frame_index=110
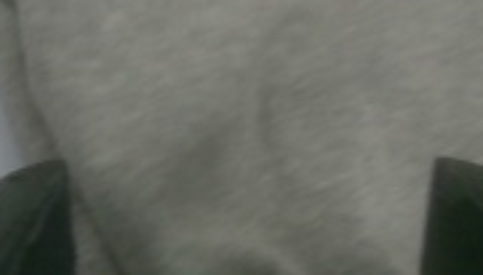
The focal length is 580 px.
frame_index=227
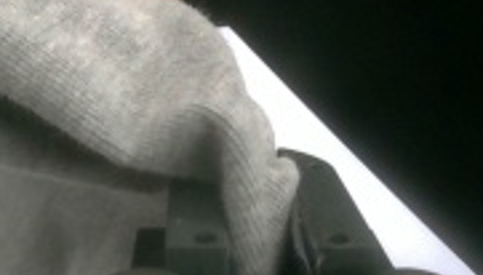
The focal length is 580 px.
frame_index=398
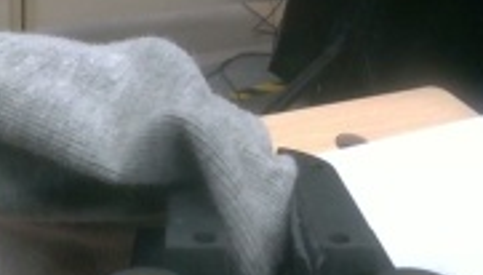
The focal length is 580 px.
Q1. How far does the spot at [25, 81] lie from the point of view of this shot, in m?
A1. 0.093

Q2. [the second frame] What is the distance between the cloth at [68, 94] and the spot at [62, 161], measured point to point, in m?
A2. 0.023

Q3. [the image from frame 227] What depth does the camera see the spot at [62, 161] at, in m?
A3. 0.109

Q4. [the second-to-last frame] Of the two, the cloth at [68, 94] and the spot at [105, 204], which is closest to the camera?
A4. cloth at [68, 94]

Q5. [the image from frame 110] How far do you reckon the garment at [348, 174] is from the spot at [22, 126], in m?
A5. 0.069

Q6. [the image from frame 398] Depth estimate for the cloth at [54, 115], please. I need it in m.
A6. 0.091

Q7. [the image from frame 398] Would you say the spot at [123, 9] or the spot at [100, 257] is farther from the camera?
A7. spot at [123, 9]

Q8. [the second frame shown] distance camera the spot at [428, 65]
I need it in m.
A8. 1.183

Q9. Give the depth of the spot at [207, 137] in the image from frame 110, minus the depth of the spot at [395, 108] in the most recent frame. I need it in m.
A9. -0.724

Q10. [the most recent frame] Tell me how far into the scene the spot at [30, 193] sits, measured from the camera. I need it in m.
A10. 0.107

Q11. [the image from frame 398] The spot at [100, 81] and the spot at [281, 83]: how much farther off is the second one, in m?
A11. 1.947

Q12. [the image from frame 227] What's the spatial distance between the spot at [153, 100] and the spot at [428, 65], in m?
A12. 1.160

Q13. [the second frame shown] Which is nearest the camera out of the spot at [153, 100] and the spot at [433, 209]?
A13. spot at [153, 100]

